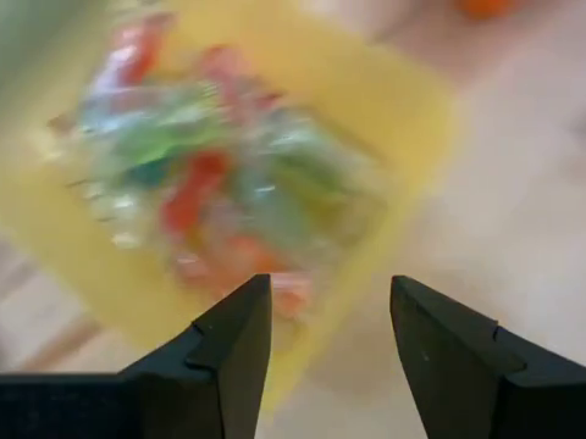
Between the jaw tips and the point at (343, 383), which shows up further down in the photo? The point at (343, 383).
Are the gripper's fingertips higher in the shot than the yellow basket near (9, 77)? No.
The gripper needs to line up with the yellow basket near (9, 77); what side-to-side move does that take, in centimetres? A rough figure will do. 18 cm left.
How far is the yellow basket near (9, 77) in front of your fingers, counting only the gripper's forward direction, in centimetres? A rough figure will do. 14 cm.
